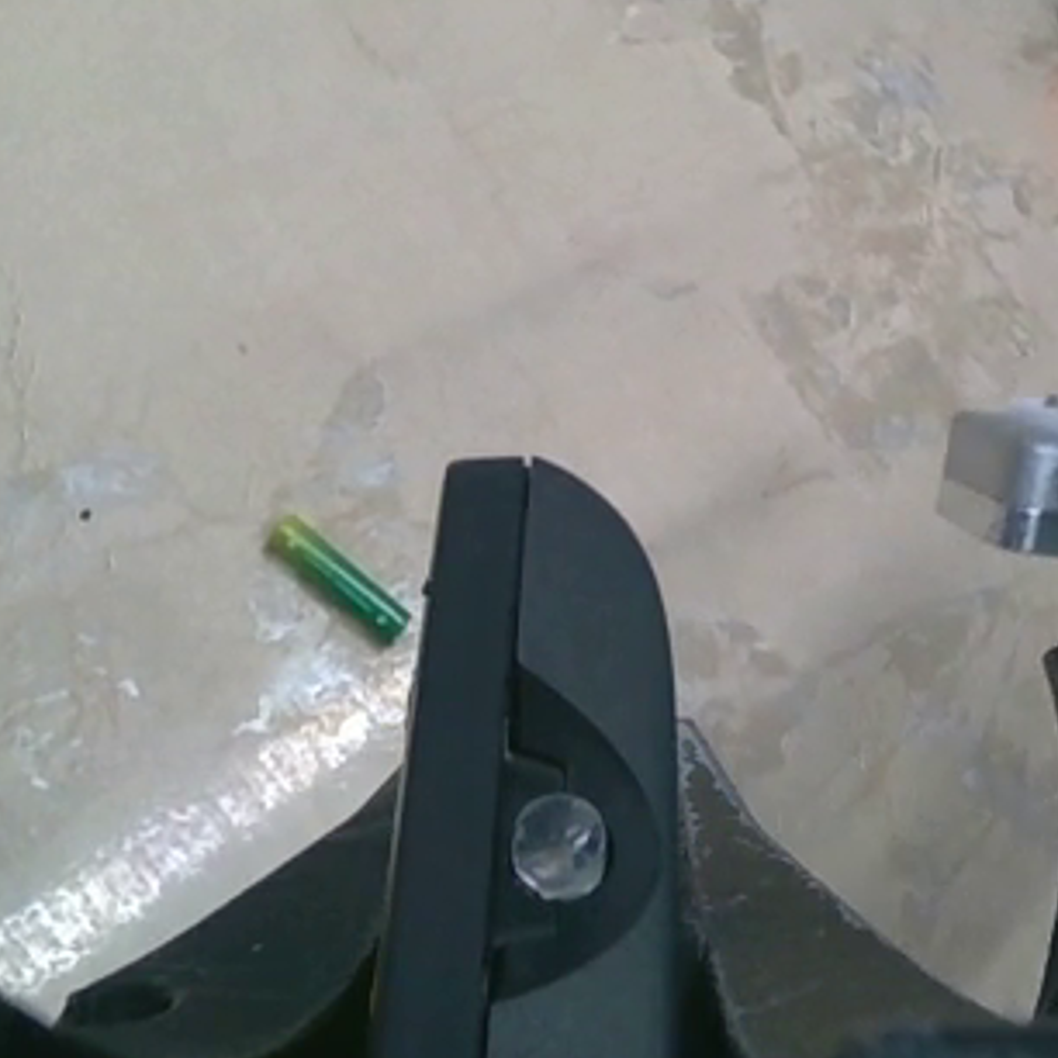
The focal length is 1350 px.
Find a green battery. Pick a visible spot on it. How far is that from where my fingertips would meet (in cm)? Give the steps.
Where the fingertips would meet: pixel (576, 742), depth: about 14.8 cm
Green battery: pixel (326, 568), depth: about 35.6 cm
Forward = object depth - fingertip depth = 35.6 - 14.8 = 20.8 cm
Right of the fingertips: about -7.8 cm
Down from the fingertips: about -1.1 cm
Total distance = sqrt(forward^2 + right^2 + down^2) = sqrt(20.8^2 + (-7.8)^2 + (-1.1)^2) = 22.2 cm
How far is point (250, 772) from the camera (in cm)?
33.1
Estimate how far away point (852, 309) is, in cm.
51.0
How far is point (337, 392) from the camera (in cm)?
39.1
